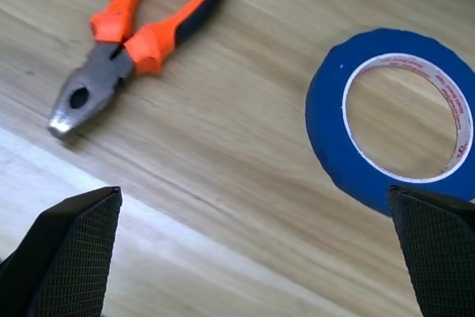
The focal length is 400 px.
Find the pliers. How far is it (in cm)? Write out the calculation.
Location: (122, 53)
Opposite edges: (102, 11), (167, 56)
Apparent span = √((167 - 102)² + (56 - 11)²) = 79 px
True span ≈ 4.1 cm
Depth = focal length × true span / apparent span = 400 × 4.1 / 79 = 20.8 cm
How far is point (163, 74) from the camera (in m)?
0.22
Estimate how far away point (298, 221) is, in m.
0.21
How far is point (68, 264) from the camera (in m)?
0.07
